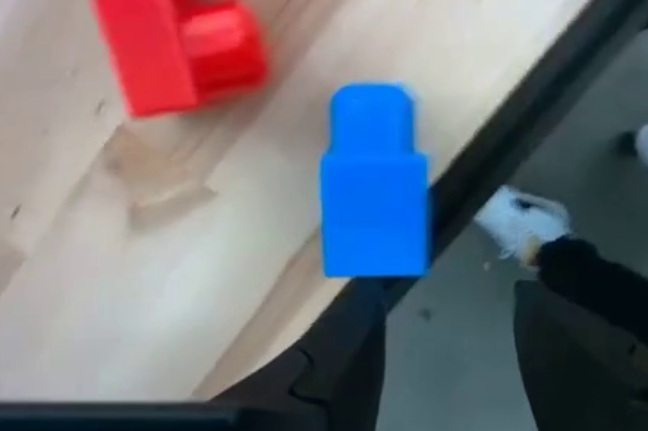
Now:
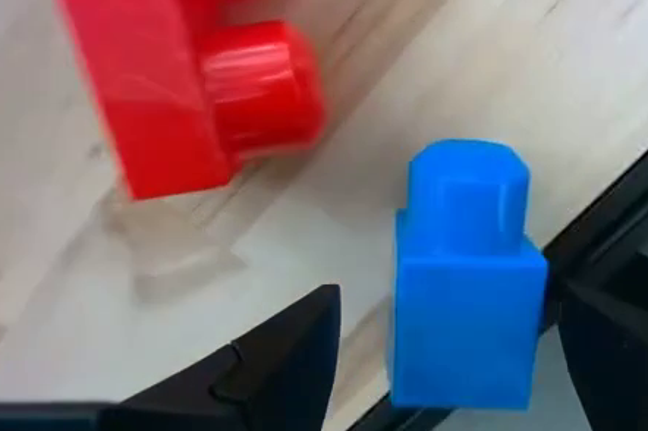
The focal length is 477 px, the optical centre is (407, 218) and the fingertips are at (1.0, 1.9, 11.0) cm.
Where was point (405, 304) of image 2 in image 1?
[330, 197]
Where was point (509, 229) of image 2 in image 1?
[400, 137]
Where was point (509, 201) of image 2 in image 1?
[400, 117]
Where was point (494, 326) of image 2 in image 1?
[391, 207]
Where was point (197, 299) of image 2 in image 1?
[178, 226]
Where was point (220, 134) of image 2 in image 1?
[193, 76]
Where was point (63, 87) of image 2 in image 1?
[78, 58]
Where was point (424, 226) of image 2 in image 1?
[342, 138]
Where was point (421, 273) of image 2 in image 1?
[340, 172]
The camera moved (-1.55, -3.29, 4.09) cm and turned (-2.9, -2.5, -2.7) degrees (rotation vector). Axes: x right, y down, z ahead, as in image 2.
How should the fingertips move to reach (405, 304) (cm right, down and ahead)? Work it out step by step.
Same point in image 1: (330, 197)
Lens distortion: small
Corrected for the turn = (330, 197) rotated by (2.9, 2.5, 2.7) degrees = (353, 170)
Disparity in y = 170 − 304 = -134 px
Pixels from centre = 170 − 218 = -48 px
Depth = (focal length × move down − pixels from centre × move ahead) / disparity = (477 × (-3.29) − (-48) × 4.09) / (-134) = (-1569.33 − (-196.32)) / (-134) = -1373.01 / (-134) = 10.2 cm
Right of the camera = (x − centre x) × depth / focal length = (405 − 407) × 10.2 / 477 = 0.0 cm
Down from the camera = (y − centre y) × depth / focal length = (304 − 218) × 10.2 / 477 = 1.8 cm
From the fingertips = (right, down, depth) − fingertips = (0.0, 1.8, 10.2) − (1.0, 1.9, 11.0) = (-1.0, -0.1, -0.8) cm
If I closed now, would that point be between the fingertips? yes
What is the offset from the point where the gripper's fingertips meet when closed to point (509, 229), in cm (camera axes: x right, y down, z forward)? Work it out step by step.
Same point in image 1: (400, 137)
Lens distortion: small
Corrected for the turn = (400, 137) rotated by (2.9, 2.5, 2.7) degrees = (425, 112)
Disparity in y = 112 − 229 = -117 px
Pixels from centre = 112 − 218 = -106 px
Depth = (focal length × move down − pixels from centre × move ahead) / disparity = (477 × (-3.29) − (-106) × 4.09) / (-117) = (-1569.33 − (-433.54)) / (-117) = -1135.79 / (-117) = 9.7 cm
Right of the camera = (x − centre x) × depth / focal length = (509 − 407) × 9.7 / 477 = 2.1 cm
Down from the camera = (y − centre y) × depth / focal length = (229 − 218) × 9.7 / 477 = 0.2 cm
From the fingertips = (right, down, depth) − fingertips = (2.1, 0.2, 9.7) − (1.0, 1.9, 11.0) = (1.1, -1.7, -1.3) cm
If I closed now, would that point be between the fingertips? no
